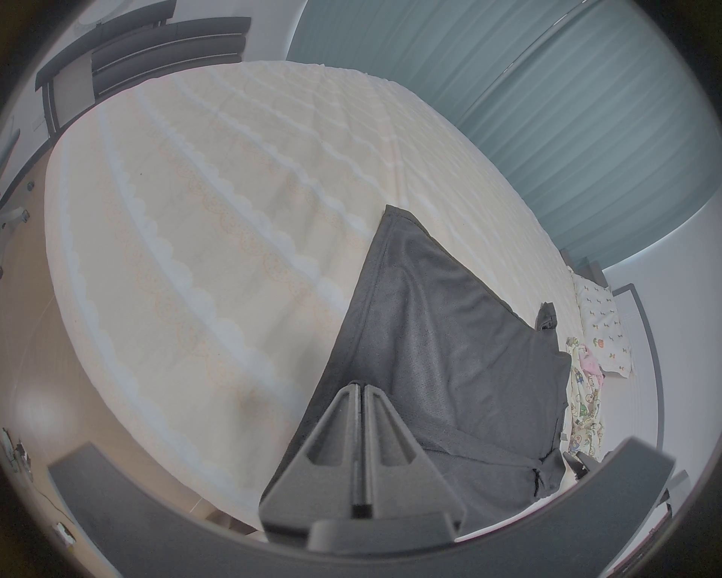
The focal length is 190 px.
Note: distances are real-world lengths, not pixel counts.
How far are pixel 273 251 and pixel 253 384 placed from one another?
0.100 metres

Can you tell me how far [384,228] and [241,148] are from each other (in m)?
0.188

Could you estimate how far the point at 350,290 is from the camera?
0.541ft

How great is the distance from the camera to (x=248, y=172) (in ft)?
0.536

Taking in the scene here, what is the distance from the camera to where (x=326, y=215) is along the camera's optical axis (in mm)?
185

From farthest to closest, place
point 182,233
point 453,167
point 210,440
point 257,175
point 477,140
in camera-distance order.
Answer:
point 477,140
point 453,167
point 257,175
point 182,233
point 210,440

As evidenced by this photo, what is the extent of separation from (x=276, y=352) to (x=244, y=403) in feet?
0.132

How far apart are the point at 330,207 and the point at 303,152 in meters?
0.095

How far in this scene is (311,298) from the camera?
0.148 m

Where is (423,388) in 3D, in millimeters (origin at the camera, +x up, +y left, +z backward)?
(-86, -54, -153)

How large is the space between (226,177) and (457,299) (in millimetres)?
277

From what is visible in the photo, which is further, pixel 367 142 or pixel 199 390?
pixel 367 142

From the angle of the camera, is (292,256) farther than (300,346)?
Yes

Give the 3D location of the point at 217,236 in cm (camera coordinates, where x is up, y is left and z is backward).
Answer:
(4.1, 11.2, -13.0)

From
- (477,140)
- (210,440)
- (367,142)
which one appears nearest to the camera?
(210,440)

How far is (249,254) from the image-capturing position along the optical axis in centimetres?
13.8

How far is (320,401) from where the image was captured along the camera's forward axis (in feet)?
0.392

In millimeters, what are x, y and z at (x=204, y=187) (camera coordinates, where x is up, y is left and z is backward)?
(94, 143, -137)

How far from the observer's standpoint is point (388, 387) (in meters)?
0.138

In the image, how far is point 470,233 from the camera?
311 millimetres

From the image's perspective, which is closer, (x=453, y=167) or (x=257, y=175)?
(x=257, y=175)

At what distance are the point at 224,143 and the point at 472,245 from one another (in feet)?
1.246

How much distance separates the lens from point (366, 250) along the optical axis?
0.619 ft
